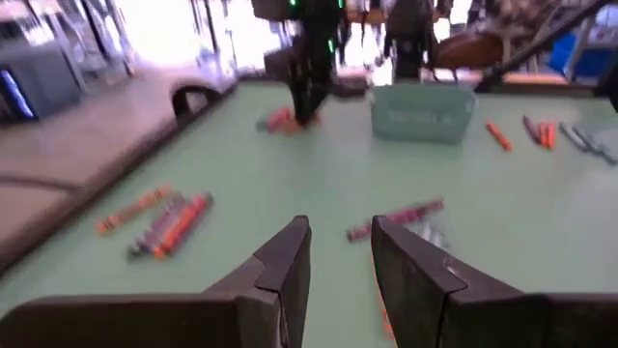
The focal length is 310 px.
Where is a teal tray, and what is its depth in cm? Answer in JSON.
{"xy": [421, 112], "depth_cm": 49.3}
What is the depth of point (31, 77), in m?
2.726
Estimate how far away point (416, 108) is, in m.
0.498
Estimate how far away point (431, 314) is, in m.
0.064
